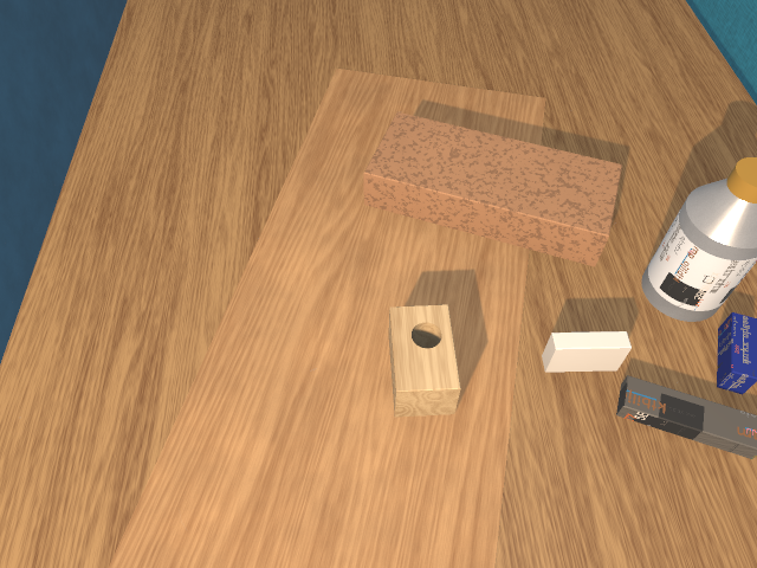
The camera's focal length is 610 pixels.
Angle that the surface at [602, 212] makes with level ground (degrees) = 0
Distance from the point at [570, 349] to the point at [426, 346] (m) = 0.10
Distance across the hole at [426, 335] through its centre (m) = 0.02
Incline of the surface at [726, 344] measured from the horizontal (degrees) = 88
